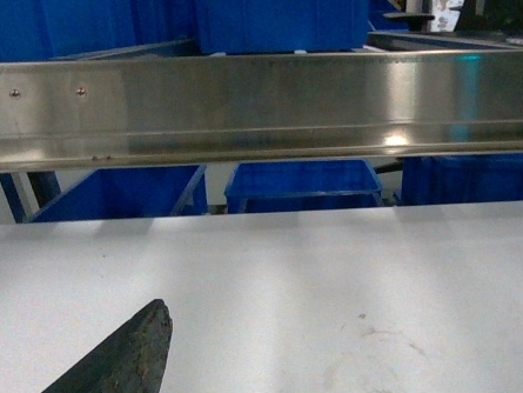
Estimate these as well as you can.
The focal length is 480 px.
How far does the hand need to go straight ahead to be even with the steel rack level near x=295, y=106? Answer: Close to 0.359 metres.
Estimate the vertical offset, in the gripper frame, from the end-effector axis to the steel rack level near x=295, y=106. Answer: Move 0.072 metres down.
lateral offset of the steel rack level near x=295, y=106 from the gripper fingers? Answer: 0.038 metres left, more or less.
